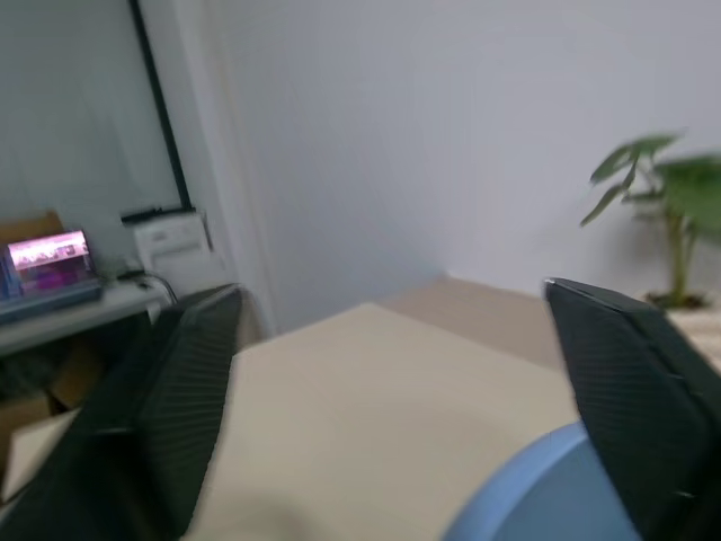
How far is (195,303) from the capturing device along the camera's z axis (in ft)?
0.25

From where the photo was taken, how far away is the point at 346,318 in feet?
2.66

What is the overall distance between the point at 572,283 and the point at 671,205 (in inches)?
20.37

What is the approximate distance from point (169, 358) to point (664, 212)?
59.9cm

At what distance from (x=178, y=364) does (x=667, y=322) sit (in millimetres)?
77

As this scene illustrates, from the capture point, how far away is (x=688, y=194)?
0.46 meters

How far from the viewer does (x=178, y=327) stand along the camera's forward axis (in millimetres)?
70

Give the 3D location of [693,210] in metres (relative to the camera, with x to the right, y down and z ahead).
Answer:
(0.370, -0.065, 0.485)

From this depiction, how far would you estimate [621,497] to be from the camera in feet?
0.24

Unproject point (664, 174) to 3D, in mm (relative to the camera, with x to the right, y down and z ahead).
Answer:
(332, -103, 477)

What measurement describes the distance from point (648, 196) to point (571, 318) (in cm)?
54.2

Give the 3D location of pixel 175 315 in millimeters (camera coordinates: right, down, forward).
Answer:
(-30, 7, 72)

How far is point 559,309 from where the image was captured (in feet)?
0.32

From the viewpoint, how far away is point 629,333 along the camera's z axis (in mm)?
71

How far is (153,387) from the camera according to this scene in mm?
61

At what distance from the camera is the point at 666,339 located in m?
0.07
